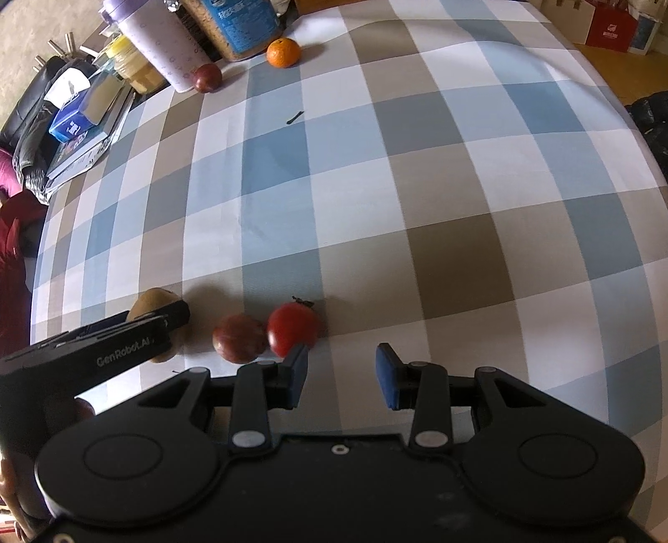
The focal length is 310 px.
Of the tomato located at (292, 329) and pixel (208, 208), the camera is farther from pixel (208, 208).
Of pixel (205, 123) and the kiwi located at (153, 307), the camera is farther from pixel (205, 123).
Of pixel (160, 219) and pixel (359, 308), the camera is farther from pixel (160, 219).
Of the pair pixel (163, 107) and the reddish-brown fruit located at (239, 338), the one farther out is pixel (163, 107).
